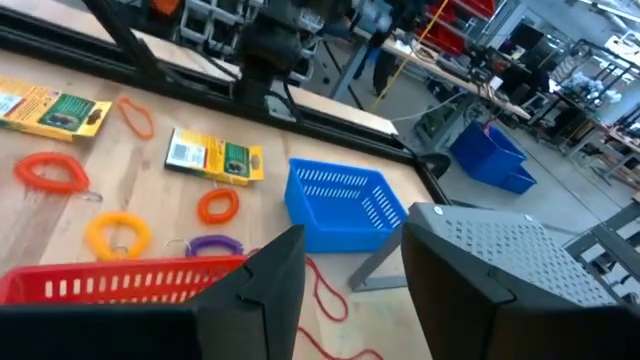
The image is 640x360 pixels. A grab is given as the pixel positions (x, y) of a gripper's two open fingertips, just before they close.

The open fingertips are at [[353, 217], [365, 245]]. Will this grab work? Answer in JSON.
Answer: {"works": false, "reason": "finger_hits_object"}

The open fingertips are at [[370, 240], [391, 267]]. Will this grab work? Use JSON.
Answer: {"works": true}

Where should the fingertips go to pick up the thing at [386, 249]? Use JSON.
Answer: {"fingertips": [[368, 235], [394, 273]]}

